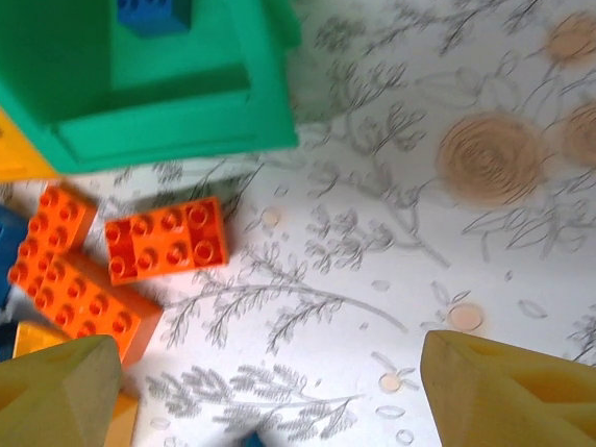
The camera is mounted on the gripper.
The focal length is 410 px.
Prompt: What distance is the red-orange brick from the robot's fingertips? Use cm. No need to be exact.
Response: 11 cm.

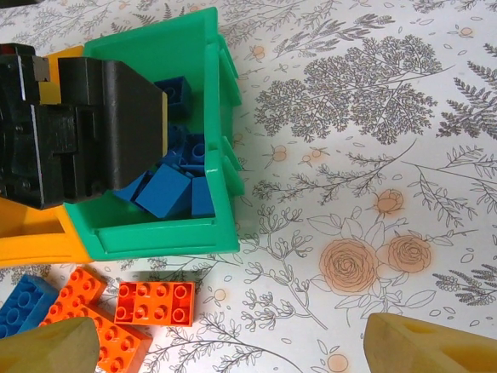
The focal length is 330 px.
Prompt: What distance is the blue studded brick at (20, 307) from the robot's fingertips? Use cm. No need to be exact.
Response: 26 cm.

